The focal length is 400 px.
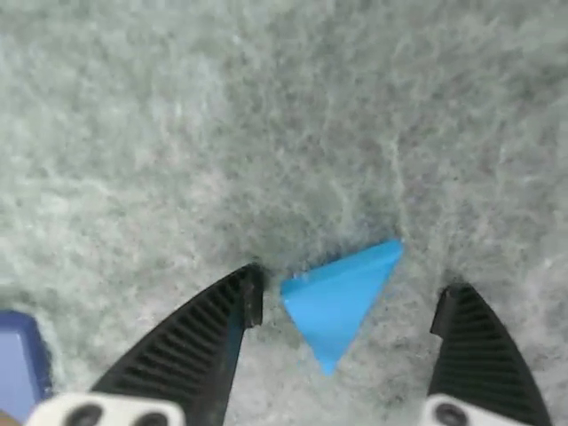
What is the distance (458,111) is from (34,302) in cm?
13.4

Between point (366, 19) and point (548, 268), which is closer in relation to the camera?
point (366, 19)

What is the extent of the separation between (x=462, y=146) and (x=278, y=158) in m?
0.05

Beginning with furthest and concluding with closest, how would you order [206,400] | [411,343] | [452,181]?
[411,343] → [452,181] → [206,400]

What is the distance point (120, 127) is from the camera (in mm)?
102

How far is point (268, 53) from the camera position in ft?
0.31

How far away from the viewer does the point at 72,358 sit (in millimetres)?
135

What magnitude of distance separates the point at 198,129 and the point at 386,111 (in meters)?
0.05

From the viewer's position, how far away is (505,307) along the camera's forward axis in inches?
4.65

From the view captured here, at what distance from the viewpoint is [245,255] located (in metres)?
0.12

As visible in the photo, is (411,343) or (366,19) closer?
(366,19)

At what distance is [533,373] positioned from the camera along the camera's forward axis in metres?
0.13

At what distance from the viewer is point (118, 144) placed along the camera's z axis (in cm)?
10.4

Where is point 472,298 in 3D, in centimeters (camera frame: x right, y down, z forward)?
(5.1, 2.4, 10.7)

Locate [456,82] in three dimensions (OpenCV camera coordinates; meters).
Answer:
(0.041, -0.029, 0.094)

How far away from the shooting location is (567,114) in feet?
0.31

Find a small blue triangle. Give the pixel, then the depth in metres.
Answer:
[339,295], 0.111 metres

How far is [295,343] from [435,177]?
0.07m
